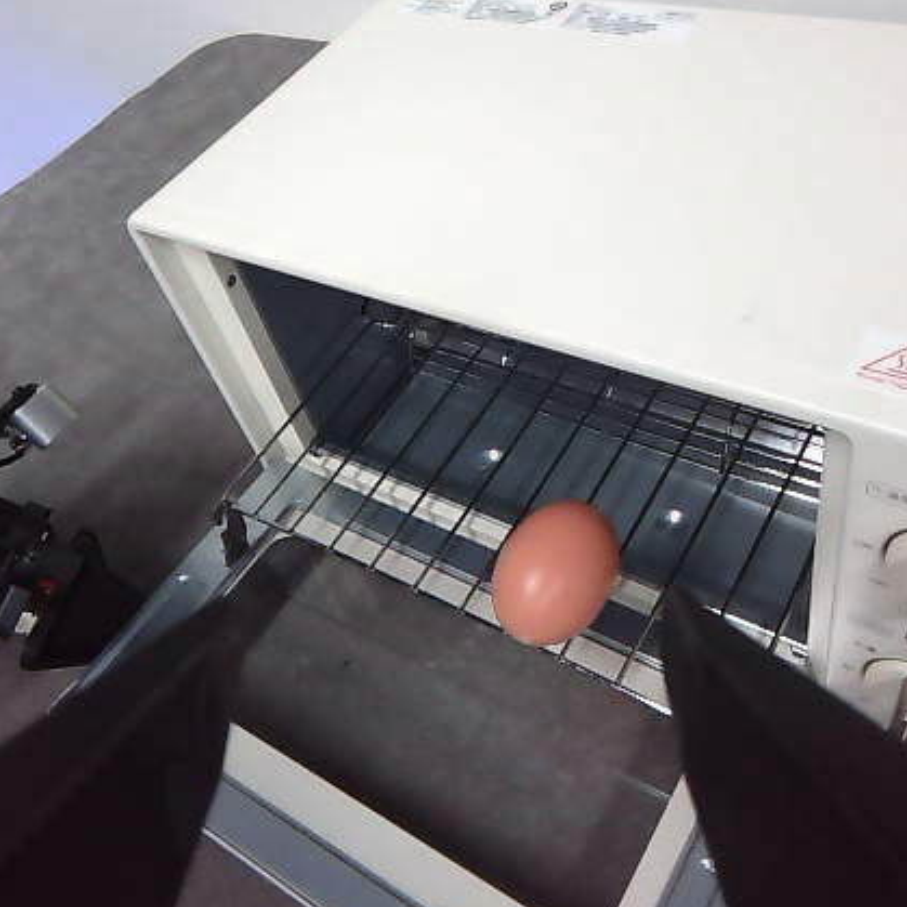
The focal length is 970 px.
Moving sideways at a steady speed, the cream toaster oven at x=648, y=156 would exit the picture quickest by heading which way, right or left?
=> right
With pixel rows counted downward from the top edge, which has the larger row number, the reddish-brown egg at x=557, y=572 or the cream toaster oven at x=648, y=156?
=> the reddish-brown egg
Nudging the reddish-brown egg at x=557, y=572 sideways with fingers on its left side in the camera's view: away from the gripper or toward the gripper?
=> away from the gripper
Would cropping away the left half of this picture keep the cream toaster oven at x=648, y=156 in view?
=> yes
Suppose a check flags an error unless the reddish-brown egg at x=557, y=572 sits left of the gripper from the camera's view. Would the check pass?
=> no
